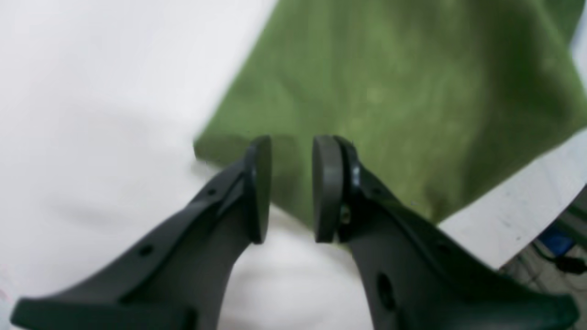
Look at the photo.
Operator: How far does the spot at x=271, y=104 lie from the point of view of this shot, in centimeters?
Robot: 18.6 cm
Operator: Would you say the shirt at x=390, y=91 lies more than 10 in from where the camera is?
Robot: nope
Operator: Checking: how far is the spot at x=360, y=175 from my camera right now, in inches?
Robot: 3.6 in
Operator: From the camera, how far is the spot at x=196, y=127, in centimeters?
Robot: 20.2 cm
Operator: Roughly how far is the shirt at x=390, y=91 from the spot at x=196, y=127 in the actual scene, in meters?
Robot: 0.150 m
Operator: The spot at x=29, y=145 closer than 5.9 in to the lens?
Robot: nope
